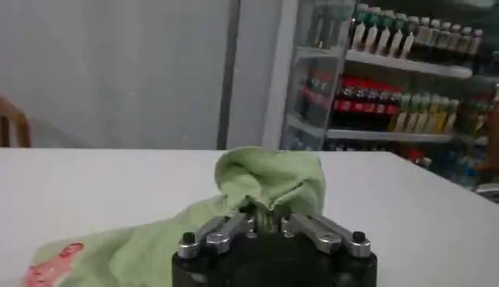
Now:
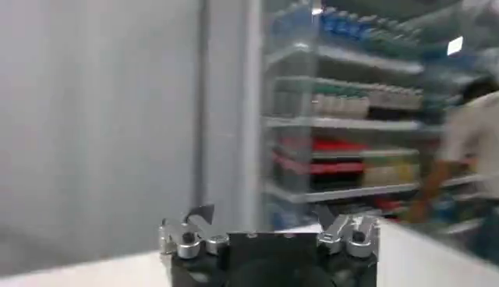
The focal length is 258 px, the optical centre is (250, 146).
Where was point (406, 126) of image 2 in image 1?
[455, 72]
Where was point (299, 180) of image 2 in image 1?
[324, 116]
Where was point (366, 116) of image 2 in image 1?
[409, 55]
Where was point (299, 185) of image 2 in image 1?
[324, 120]
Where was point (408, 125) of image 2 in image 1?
[457, 72]
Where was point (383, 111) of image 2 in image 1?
[430, 51]
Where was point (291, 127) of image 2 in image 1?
[324, 59]
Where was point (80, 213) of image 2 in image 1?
[117, 127]
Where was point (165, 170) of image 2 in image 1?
[194, 95]
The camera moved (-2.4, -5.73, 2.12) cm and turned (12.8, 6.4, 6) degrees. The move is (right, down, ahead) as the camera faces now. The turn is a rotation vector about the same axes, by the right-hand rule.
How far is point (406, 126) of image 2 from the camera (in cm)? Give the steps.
Same point in image 1: (455, 72)
Lens distortion: small
Without the rotation = (455, 72) rotated by (-12.8, -6.4, -6) degrees = (400, 118)
Disparity in y = 118 - 126 = -8 px, too small to triangulate
Estimated depth ~ 149.8 cm
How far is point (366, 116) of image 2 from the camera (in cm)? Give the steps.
Same point in image 1: (409, 55)
Lens distortion: small
Without the rotation = (409, 55) rotated by (-12.8, -6.4, -6) degrees = (358, 106)
Disparity in y = 106 - 116 = -10 px
Pixels from centre = 106 - 146 = -40 px
Depth = (focal length * move down - pixels from centre * move ahead) / disparity = (258 * (-5.73) - (-40) * 2.12) / (-10) = (-1478.34 - (-84.8)) / (-10) = -1393.54 / (-10) = 139.4 cm
